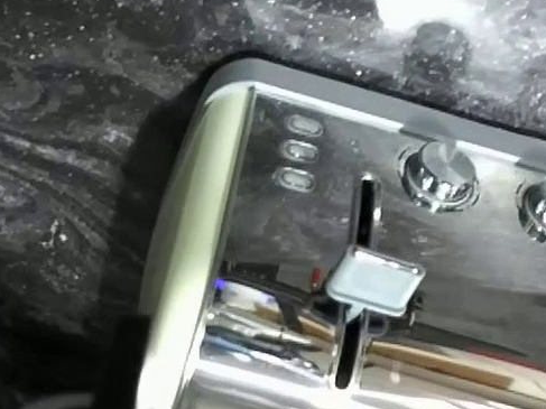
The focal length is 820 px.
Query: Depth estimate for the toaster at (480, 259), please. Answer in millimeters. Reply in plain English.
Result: The toaster at (480, 259) has a depth from the camera of 357 mm.
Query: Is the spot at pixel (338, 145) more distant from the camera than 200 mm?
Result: Yes.
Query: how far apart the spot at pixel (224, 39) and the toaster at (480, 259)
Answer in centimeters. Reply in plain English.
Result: A straight line from the spot at pixel (224, 39) to the toaster at (480, 259) would be 15.3 cm long.
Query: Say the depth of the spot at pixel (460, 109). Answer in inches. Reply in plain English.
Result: The distance from the camera to the spot at pixel (460, 109) is 16.1 in.
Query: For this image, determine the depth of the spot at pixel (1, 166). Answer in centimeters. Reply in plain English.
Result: From where the picture was taken, the spot at pixel (1, 166) is about 45.8 cm away.
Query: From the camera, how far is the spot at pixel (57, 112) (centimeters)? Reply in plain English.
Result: The spot at pixel (57, 112) sits 42.7 cm from the camera.
